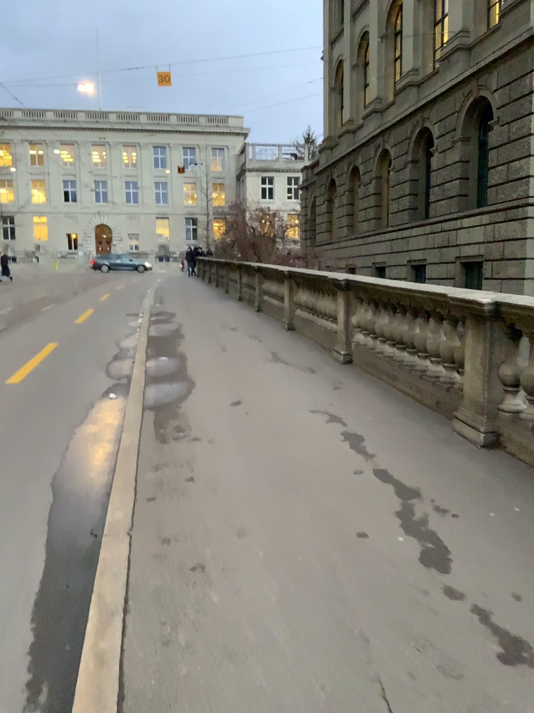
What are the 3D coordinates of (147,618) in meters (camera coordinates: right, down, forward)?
(-0.49, 1.11, 2.46)

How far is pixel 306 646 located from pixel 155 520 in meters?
1.32

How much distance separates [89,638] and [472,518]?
2014 millimetres

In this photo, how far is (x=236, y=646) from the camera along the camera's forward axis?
7.47ft

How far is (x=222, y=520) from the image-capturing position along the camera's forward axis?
3311 millimetres

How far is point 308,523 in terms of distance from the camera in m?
3.25

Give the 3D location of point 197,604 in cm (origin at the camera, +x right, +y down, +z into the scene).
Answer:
(-29, 109, 254)

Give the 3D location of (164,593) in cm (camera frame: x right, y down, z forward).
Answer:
(-45, 108, 263)

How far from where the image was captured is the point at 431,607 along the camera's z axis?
8.07 feet

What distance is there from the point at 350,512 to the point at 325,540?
1.14 feet

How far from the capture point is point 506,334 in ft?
13.3

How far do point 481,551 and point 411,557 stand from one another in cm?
34

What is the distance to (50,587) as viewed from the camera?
284cm

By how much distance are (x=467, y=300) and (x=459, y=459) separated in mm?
1190

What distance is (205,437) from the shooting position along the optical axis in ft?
15.5

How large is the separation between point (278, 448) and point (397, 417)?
1177mm

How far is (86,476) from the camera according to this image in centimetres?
422

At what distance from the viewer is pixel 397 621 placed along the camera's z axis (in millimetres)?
2389
